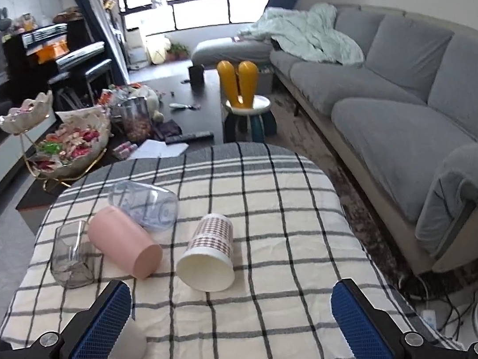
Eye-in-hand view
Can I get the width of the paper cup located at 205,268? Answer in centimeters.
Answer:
roughly 6 cm
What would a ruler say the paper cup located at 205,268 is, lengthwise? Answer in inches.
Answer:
roughly 4 in
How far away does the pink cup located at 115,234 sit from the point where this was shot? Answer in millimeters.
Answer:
roughly 354 mm
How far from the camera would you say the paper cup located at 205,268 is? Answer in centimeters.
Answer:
roughly 32 cm
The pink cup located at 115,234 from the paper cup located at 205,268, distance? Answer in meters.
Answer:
roughly 0.14 m
